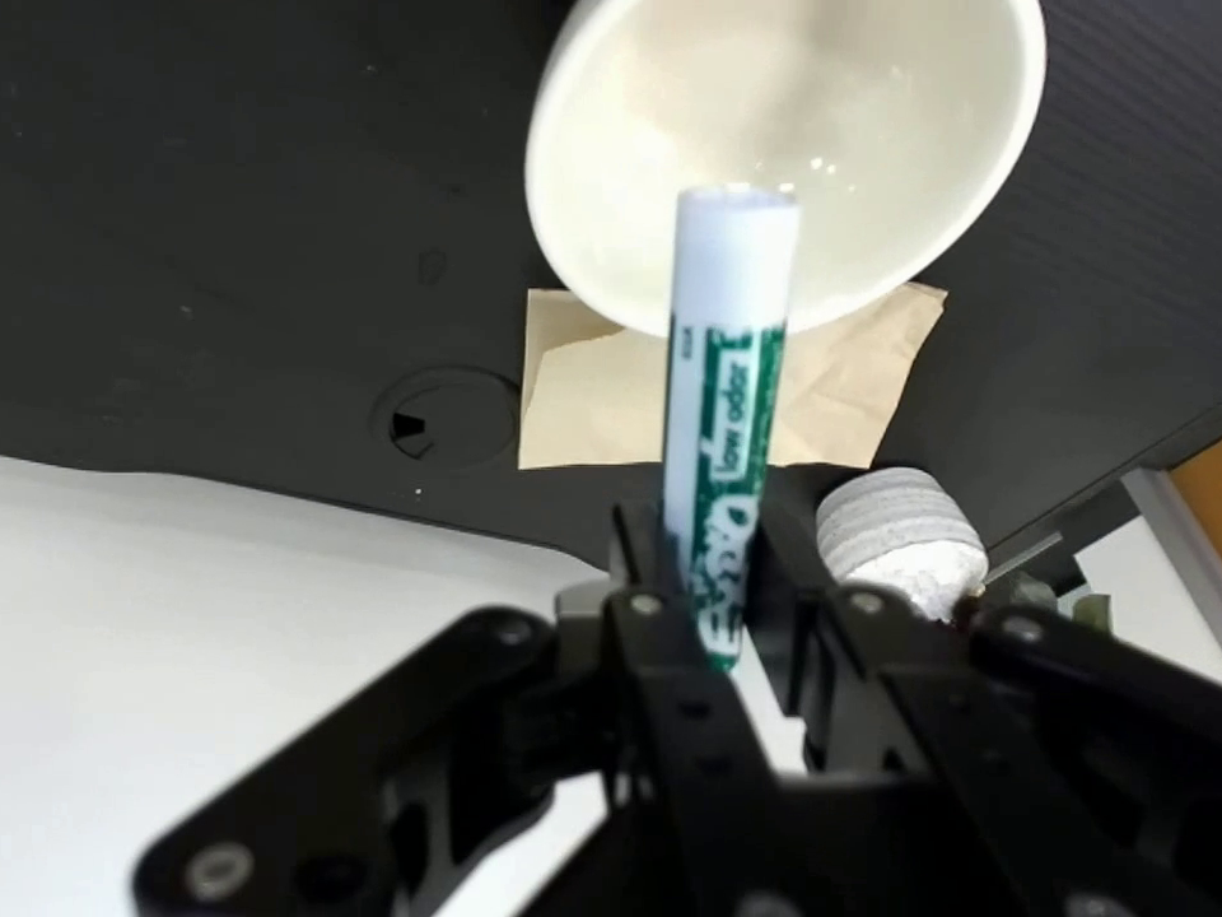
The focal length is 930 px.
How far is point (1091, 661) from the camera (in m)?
0.112
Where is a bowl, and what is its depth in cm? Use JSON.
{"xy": [788, 142], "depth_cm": 30.1}
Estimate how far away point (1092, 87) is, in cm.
31.5
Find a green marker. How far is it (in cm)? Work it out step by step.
Position in the image: (724, 420)
Opposite edges: (664, 421), (771, 434)
Apparent span = sqrt((771 - 664)^2 + (434 - 421)^2) = 108 px
Real span: about 1.6 cm
Distance = focal length * real span / apparent span = 930 * 1.6 / 108 = 13.8 cm
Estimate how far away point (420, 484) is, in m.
0.454
